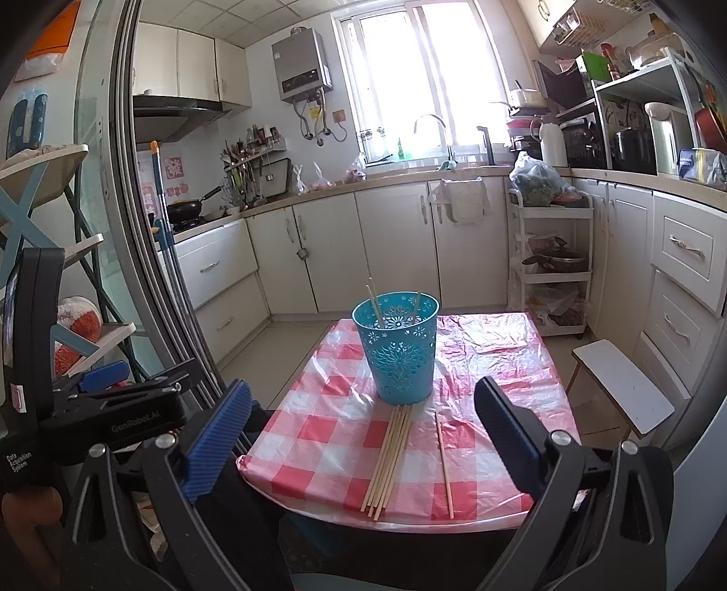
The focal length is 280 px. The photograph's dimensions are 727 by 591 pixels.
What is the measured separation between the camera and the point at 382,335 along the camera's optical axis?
379 millimetres

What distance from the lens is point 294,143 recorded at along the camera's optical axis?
1766mm

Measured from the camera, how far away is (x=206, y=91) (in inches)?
48.43

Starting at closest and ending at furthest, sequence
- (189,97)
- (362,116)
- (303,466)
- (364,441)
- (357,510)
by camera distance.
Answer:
(357,510)
(303,466)
(364,441)
(189,97)
(362,116)

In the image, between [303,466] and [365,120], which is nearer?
[303,466]

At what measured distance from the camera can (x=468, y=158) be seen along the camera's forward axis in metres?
1.57

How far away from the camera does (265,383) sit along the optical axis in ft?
4.17

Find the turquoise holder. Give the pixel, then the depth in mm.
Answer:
(400, 359), 395 mm

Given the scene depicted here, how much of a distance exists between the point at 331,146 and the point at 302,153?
0.744ft

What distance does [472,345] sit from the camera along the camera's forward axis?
21.72 inches

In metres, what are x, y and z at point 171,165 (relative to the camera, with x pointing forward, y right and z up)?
(1.484, -1.383, 1.005)

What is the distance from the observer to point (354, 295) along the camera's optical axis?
5.216 ft

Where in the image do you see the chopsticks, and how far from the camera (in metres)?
(393, 450), 0.356 metres

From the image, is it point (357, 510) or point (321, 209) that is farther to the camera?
point (321, 209)

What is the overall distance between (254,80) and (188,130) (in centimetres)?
71.9

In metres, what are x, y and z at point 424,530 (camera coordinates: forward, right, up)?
(0.234, 0.069, -0.255)

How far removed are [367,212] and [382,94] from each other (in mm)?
1011

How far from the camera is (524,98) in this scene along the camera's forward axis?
1.05 m

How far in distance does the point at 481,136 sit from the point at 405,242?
3.231ft
